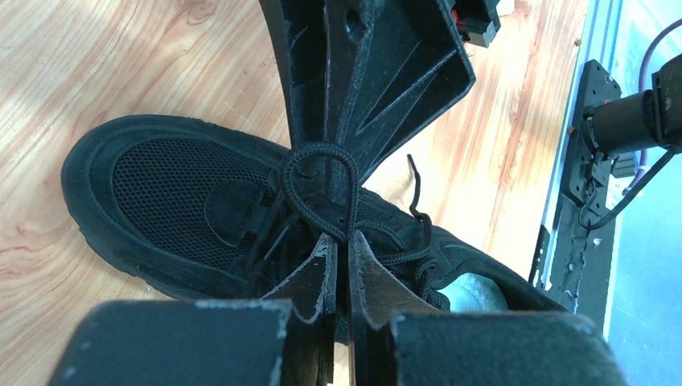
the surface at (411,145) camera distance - 295 millimetres
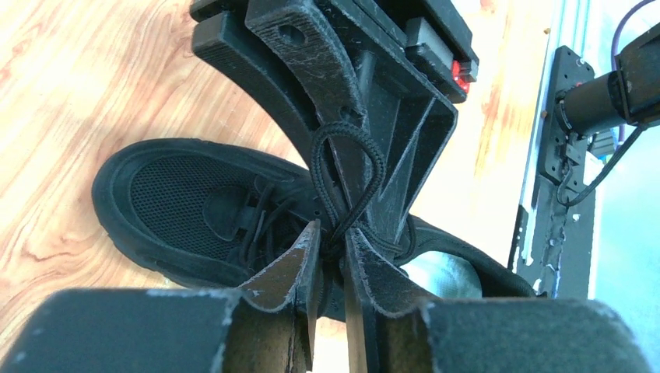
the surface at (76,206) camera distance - 214 millimetres
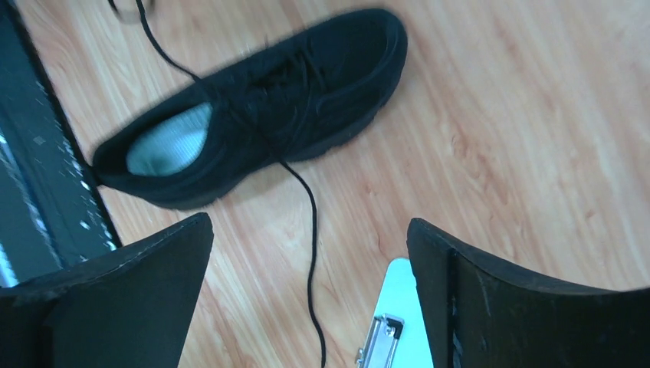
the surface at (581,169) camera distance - 311 millimetres
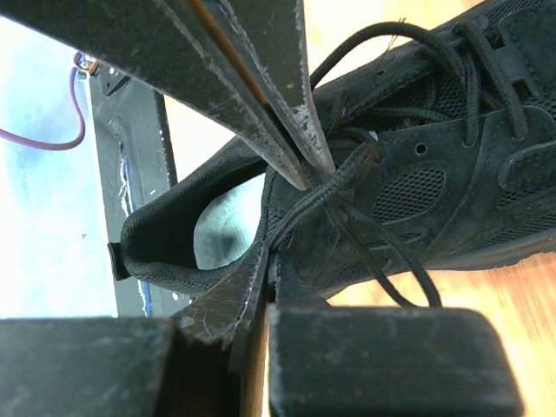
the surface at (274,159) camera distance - 103 millimetres
